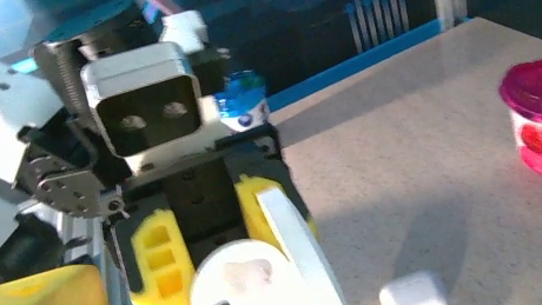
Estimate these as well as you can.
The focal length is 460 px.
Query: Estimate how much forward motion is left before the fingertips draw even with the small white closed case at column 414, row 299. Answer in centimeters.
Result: 23.4 cm from the fingertips.
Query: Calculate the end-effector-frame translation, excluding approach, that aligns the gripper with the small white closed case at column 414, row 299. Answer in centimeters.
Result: 7.8 cm right and 26.1 cm down should do it.
